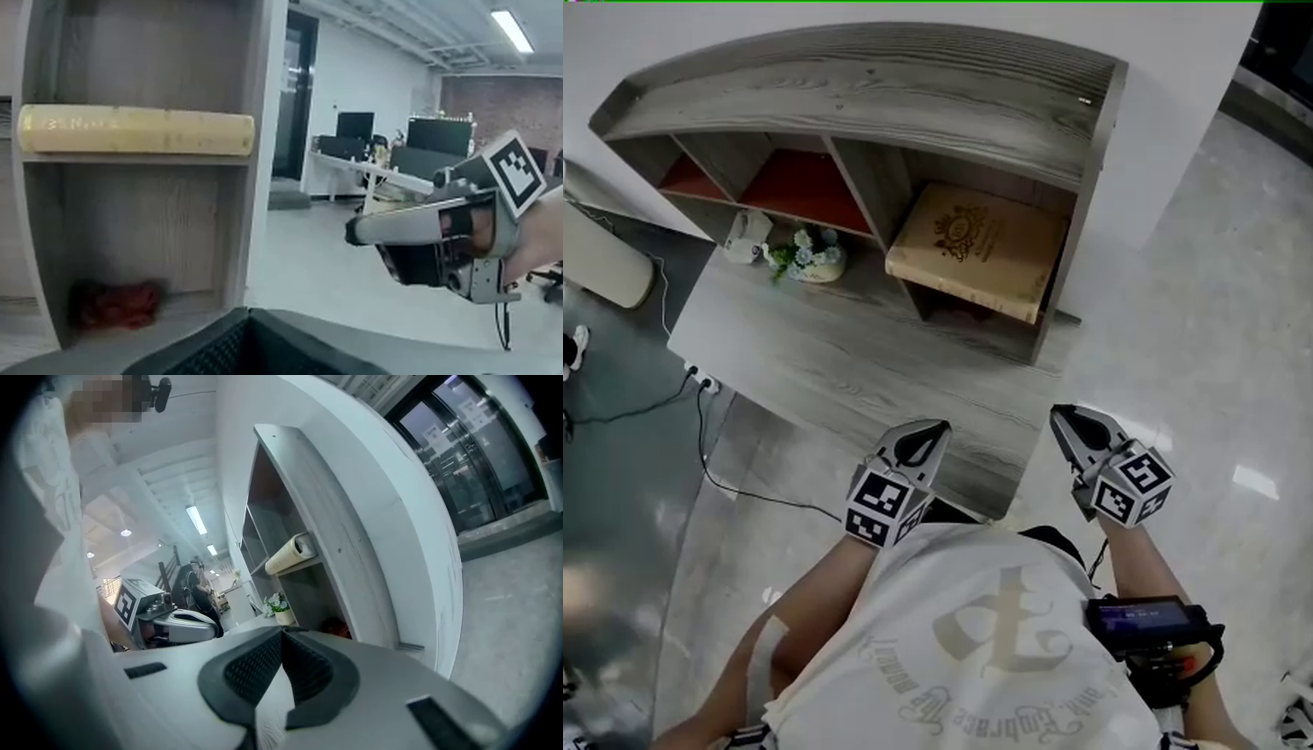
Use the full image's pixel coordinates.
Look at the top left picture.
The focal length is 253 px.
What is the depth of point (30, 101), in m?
0.221
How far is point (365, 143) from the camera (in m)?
3.006
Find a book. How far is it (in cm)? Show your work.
Location: (135, 133)
Edges: (135, 156), (136, 108)
Size in pixels = sqrt((136 - 135)**2 + (156 - 108)**2) = 48 px
Physical size ~ 4.4 cm
Distance from the camera = focal length * physical size / size in pixels = 253 * 4.4 / 48 = 23.2 cm
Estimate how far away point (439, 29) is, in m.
3.096
